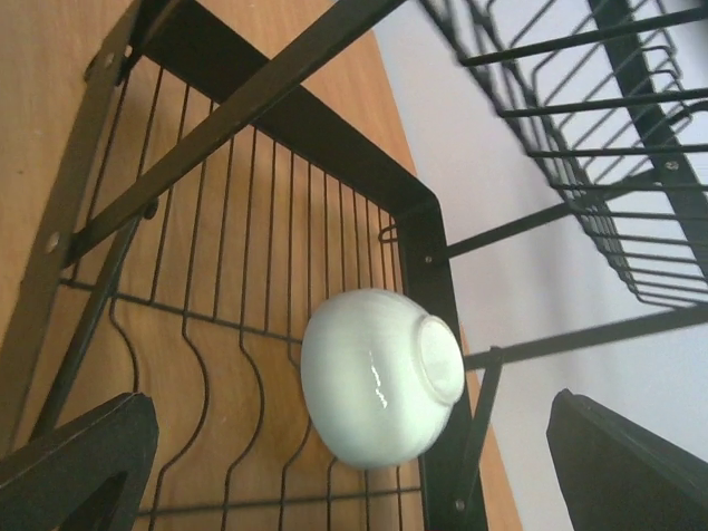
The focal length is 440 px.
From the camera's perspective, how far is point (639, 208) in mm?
403

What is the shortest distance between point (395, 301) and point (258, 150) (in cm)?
16.1

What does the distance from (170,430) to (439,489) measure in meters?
0.20

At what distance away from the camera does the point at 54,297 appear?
0.14 metres

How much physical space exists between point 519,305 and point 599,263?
90 millimetres

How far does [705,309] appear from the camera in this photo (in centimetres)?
24.1

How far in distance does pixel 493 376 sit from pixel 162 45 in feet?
0.98

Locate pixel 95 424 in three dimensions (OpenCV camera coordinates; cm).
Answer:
(-4.4, 2.7, 7.4)

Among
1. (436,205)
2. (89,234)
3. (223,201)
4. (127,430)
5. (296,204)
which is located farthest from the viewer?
(436,205)

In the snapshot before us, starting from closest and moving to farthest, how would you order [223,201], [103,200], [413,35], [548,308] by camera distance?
[103,200] → [223,201] → [548,308] → [413,35]

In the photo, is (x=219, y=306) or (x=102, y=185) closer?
(x=102, y=185)

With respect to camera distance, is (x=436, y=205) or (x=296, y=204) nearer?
(x=296, y=204)

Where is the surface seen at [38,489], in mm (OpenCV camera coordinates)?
(-45, 32, 61)

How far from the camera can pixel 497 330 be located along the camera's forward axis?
49.2cm

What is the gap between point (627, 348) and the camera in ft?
1.35

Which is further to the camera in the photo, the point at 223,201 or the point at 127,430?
the point at 223,201

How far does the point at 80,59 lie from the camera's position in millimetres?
248

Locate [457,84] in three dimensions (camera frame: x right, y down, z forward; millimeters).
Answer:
(123, -214, 516)

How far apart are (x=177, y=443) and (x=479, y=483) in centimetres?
20.2

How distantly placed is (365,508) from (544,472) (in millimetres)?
256

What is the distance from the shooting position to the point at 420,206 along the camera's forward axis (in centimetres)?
40.5

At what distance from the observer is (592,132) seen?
416mm

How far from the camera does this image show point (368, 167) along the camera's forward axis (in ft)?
1.17
